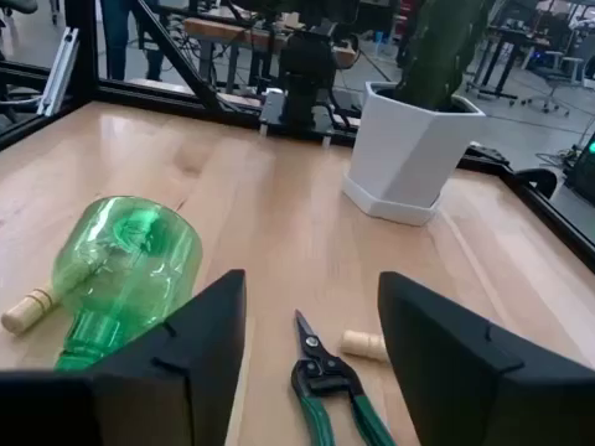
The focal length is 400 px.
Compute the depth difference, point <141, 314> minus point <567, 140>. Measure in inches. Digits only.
-154.6

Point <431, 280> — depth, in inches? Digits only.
16.0

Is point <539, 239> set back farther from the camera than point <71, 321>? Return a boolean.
true

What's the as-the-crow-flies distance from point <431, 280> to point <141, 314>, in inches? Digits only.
11.3

